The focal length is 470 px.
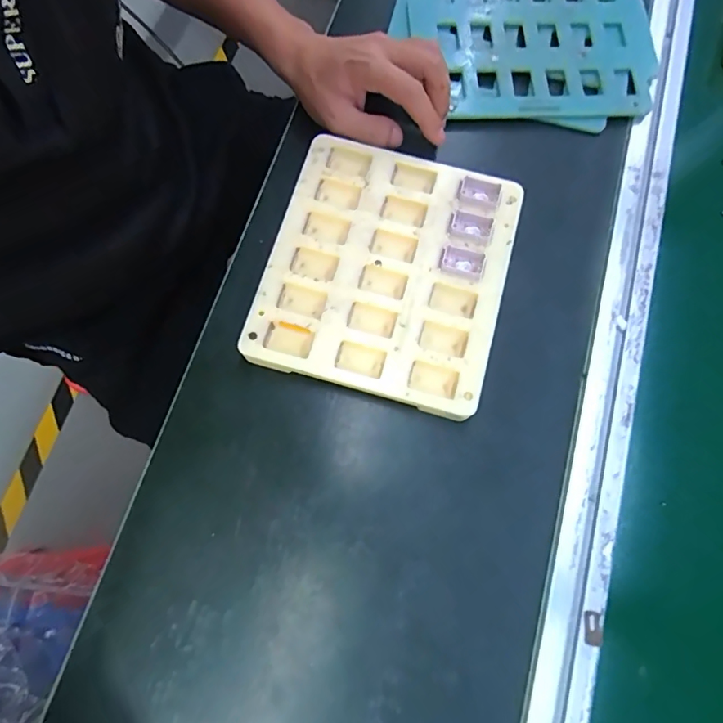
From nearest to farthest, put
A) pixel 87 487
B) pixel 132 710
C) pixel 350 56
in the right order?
pixel 132 710, pixel 350 56, pixel 87 487

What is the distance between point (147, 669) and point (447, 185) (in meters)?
0.41

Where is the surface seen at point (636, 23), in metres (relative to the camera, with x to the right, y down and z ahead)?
(0.268, -0.329, 0.458)

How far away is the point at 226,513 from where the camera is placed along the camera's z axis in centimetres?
33.6

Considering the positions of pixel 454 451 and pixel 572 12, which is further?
pixel 572 12

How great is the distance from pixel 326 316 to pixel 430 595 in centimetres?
21.1

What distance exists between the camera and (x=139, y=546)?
1.058 ft

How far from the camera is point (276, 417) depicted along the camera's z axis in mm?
356

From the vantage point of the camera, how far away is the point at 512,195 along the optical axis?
1.244 ft

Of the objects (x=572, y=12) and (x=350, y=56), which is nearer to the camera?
(x=350, y=56)

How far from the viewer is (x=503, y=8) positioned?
18.20 inches

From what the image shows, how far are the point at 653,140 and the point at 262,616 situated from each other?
0.52m

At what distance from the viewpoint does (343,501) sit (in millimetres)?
343

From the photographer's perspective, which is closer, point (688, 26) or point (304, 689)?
point (304, 689)

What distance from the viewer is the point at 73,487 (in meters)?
1.01

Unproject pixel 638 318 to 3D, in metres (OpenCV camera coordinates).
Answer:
(0.224, -0.035, 0.381)

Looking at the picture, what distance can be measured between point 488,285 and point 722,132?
0.43 m

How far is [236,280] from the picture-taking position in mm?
384

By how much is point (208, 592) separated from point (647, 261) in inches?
16.96

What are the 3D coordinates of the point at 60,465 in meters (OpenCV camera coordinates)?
(-0.654, 0.226, 1.021)

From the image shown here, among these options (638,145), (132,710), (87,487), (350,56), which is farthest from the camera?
(87,487)

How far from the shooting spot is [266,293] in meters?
0.35

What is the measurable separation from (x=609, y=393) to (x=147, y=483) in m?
0.35
